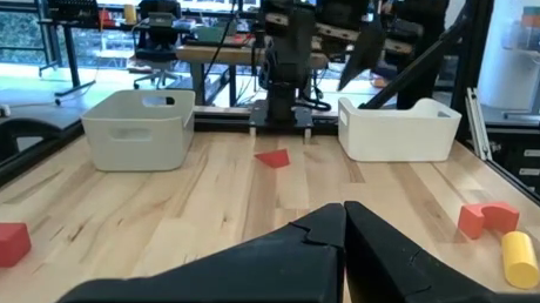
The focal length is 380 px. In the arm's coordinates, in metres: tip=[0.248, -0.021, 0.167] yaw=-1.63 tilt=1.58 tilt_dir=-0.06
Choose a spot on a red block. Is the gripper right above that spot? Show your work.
Red block: at (1, 244)
Where the gripper would land: below the picture
Gap right in the picture ~ -0.282 m
Gap up in the picture ~ 0.202 m
Picture right, in the arm's axes = (cos(yaw), sin(yaw)) = (cos(-1.63), sin(-1.63)) = (-0.059, -0.998)
Picture up, in the arm's axes = (-sin(yaw), cos(yaw)) = (0.998, -0.059)
Move = gap right * picture right + gap up * picture up = -0.282 * (-0.059, -0.998) + 0.202 * (0.998, -0.059) = (0.218, 0.270) m
Goal = tip + move = (0.248, -0.021) + (0.218, 0.270) = (0.466, 0.249) m
Distance to move = sqrt(0.218**2 + 0.270**2) = 0.347 m
Lined up (within 0.02 m)? 0.347 >= 0.02, so no
